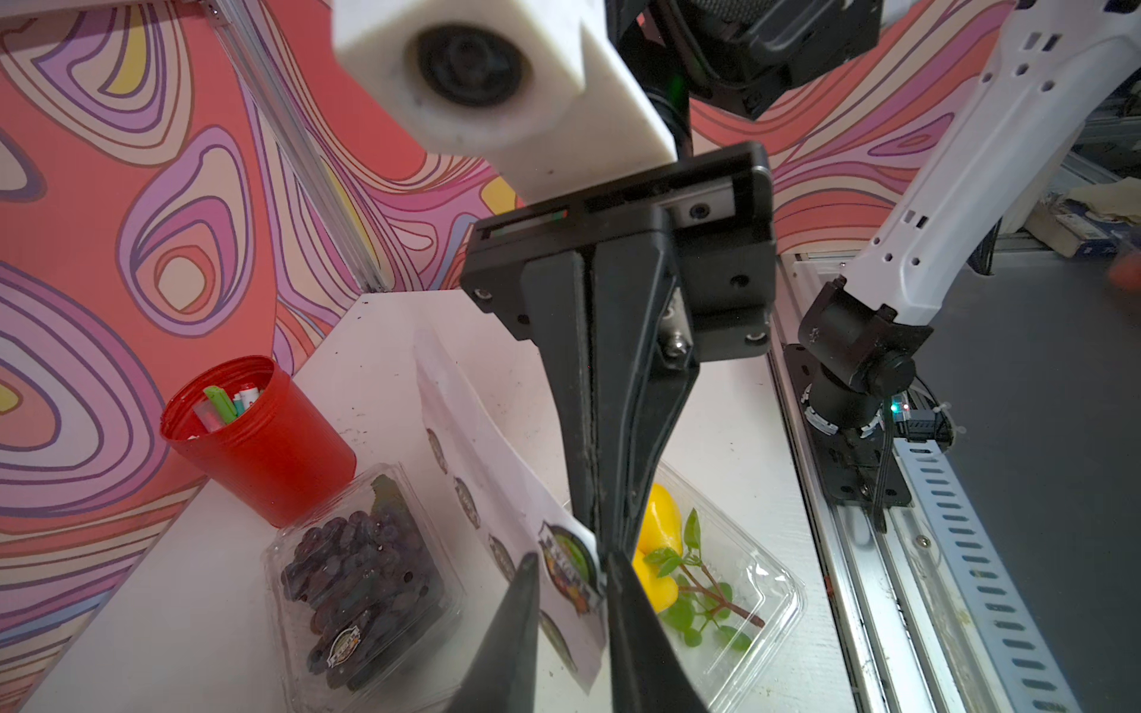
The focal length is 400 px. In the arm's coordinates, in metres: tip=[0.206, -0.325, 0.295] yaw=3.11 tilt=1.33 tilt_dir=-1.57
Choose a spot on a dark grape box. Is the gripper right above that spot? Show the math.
Dark grape box: pixel (366, 592)
Where the gripper would land: (575, 582)
Offset right in the picture ≈ -0.199 m
Offset up in the picture ≈ 0.085 m, after correcting for the viewing angle (in raw pixels, the point is below the landing spot)
Picture right, in the arm's axes = (cos(yaw), sin(yaw)) = (cos(3.11), sin(3.11)) = (-1.000, 0.032)
Picture up, in the arm's axes = (-sin(yaw), cos(yaw)) = (-0.032, -1.000)
Move = offset right × picture right + offset up × picture up = -0.199 × (-1.000, 0.032) + 0.085 × (-0.032, -1.000) = (0.196, -0.091) m
New position = tip + move = (0.206, -0.325) + (0.196, -0.091) = (0.402, -0.416) m
Length of the move = √(0.196² + (-0.091)²) = 0.216 m
Lined up (within 0.02 m)? 0.216 ≥ 0.02, so no
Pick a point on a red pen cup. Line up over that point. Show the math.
Red pen cup: pixel (275, 456)
Where the gripper would land: (575, 582)
Offset right in the picture ≈ -0.328 m
Offset up in the picture ≈ 0.199 m
Picture right, in the arm's axes = (cos(yaw), sin(yaw)) = (cos(3.11), sin(3.11)) = (-1.000, 0.032)
Picture up, in the arm's axes = (-sin(yaw), cos(yaw)) = (-0.032, -1.000)
Move = offset right × picture right + offset up × picture up = -0.328 × (-1.000, 0.032) + 0.199 × (-0.032, -1.000) = (0.322, -0.209) m
New position = tip + move = (0.206, -0.325) + (0.322, -0.209) = (0.528, -0.534) m
Length of the move = √(0.322² + (-0.209)²) = 0.384 m
Already lined up (within 0.02 m)? 0.384 ≥ 0.02, so no
